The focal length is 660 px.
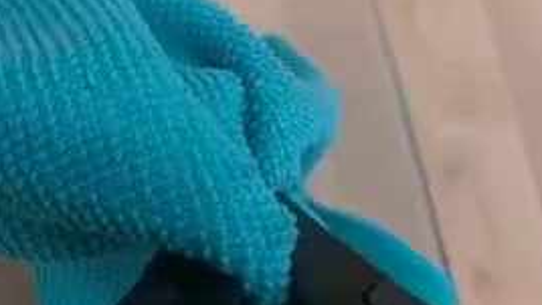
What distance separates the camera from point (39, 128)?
0.077 metres

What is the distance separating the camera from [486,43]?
1.008 ft

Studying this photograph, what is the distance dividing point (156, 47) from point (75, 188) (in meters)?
0.022

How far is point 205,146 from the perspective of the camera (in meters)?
0.082

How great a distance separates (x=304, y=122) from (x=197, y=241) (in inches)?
1.15

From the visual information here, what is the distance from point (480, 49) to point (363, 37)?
60 mm

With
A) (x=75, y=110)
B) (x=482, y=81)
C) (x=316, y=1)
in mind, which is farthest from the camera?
(x=482, y=81)

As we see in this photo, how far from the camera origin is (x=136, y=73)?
0.082 m

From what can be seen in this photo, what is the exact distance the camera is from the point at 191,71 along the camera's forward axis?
3.66 inches

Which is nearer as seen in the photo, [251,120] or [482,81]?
[251,120]

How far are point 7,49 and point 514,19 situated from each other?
0.279 metres

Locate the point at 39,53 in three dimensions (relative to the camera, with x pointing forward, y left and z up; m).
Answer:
(0.081, 0.030, 0.013)

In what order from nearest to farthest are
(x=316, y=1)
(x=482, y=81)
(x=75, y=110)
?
(x=75, y=110) < (x=316, y=1) < (x=482, y=81)

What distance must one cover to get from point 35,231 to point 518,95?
0.890ft

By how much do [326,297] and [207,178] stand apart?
2.0cm

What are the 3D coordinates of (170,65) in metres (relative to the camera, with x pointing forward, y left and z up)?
(0.088, 0.014, 0.012)

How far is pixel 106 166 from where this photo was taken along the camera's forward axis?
0.078 m

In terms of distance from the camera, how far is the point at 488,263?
0.305 metres

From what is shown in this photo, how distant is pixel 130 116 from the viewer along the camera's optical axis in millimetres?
79

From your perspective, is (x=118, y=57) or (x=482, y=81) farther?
(x=482, y=81)

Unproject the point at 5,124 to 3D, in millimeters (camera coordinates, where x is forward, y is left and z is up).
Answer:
(77, 33, 3)

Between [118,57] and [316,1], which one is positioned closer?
[118,57]

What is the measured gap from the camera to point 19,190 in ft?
0.261
